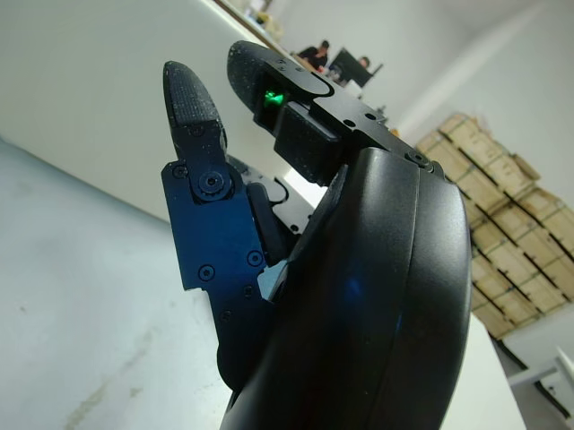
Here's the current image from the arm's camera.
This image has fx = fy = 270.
real distance the point at x=60, y=175 to the point at x=193, y=24 - 14.3 cm
direct distance the point at x=68, y=376–the point at x=143, y=86 - 16.8 cm
the point at x=72, y=150 distance from viewpoint - 19.4 cm
the point at x=193, y=24 depth value - 15.4 cm
the point at x=186, y=141 distance from lens - 7.5 cm
more distant of the point at x=21, y=230 / the point at x=68, y=376 - the point at x=21, y=230
range to the point at x=143, y=86 - 17.2 cm
